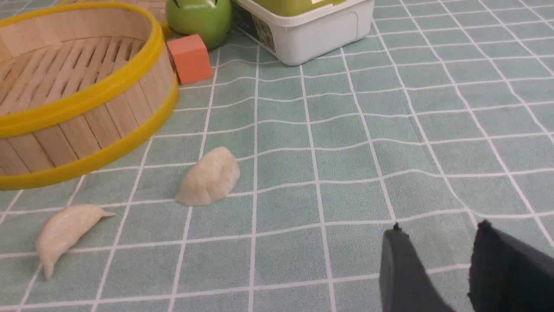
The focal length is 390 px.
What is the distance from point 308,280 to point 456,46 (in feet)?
1.078

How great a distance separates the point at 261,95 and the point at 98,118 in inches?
5.97

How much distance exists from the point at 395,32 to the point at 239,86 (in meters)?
0.204

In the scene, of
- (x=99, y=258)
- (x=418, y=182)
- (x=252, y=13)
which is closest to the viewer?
(x=99, y=258)

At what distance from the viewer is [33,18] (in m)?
0.430

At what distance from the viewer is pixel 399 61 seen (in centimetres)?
42.3

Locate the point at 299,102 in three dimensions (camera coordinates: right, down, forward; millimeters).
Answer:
(14, -59, 381)

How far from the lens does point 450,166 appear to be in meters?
0.301

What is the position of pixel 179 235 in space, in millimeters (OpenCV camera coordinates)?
(-75, 51, 278)

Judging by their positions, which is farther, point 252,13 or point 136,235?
point 252,13

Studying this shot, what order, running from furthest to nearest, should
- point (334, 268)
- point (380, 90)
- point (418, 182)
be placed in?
point (380, 90) → point (418, 182) → point (334, 268)

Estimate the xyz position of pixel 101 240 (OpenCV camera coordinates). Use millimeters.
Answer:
(-131, 55, 280)

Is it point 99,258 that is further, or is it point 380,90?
point 380,90

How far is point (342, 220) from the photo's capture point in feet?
0.891

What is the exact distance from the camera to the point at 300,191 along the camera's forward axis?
29.5 cm

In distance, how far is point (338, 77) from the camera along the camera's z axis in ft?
1.344

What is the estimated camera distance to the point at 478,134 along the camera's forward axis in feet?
1.065

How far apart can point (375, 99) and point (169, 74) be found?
0.202 metres

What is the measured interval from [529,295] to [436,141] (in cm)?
25.7

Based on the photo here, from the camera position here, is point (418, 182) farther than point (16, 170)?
No

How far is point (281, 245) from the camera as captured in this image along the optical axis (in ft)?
0.862

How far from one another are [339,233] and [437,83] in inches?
8.20

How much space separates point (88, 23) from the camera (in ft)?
1.465
